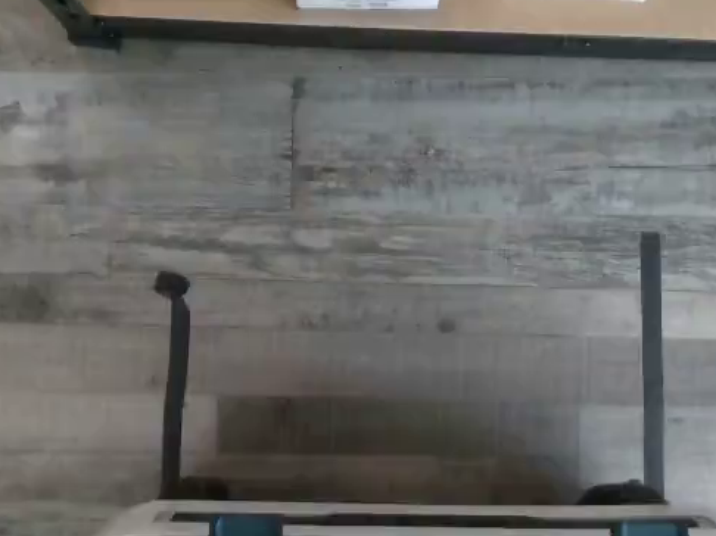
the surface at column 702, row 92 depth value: 0.89 meters
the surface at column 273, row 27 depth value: 0.81 meters
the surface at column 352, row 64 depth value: 0.88 meters
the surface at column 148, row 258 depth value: 0.87 meters
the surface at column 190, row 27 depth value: 0.82 meters
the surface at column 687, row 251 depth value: 0.88 meters
